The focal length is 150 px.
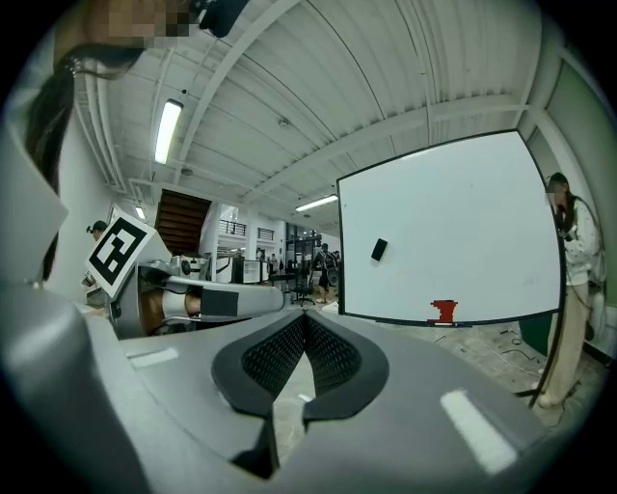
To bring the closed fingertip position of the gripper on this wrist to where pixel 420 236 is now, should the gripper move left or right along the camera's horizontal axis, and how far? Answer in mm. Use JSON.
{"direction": "right", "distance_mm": 446}

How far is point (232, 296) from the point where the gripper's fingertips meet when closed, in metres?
0.053

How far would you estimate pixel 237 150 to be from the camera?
5.075 feet

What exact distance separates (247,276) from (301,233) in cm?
156.3

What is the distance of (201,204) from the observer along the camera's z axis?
8.960 feet

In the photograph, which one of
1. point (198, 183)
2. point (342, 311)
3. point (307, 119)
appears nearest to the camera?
point (342, 311)

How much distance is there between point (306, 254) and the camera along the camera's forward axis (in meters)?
3.159

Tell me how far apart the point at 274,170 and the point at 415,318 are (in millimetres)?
2317

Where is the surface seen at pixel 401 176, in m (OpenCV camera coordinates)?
(0.402, -0.296, 0.542)

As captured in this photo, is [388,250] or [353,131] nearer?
[388,250]

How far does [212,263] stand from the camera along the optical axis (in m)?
2.285

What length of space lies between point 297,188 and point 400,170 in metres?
2.231

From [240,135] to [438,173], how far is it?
1.841m

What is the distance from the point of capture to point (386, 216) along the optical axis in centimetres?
58.9

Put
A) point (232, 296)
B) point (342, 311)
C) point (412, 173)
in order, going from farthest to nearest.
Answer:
point (342, 311), point (412, 173), point (232, 296)

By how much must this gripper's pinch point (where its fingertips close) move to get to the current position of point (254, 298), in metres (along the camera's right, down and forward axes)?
(-0.035, -0.011, -0.002)

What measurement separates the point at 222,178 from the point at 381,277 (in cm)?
257.7

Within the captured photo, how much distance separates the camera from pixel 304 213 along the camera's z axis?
3136 millimetres

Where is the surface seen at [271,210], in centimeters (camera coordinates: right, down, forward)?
(-80.8, -70.1, 299.5)

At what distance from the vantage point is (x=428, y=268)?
461mm

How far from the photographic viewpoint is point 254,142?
1475 mm

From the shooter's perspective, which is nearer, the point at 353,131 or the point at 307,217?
the point at 353,131

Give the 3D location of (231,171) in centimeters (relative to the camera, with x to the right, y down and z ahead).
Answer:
(-118.0, -110.3, 193.0)

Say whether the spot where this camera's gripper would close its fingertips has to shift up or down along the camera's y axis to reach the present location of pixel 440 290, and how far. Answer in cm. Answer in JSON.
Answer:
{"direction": "down", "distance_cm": 12.1}

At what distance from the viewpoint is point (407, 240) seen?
52.7 centimetres

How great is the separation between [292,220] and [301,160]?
1453 millimetres

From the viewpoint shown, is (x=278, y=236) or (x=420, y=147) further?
(x=278, y=236)
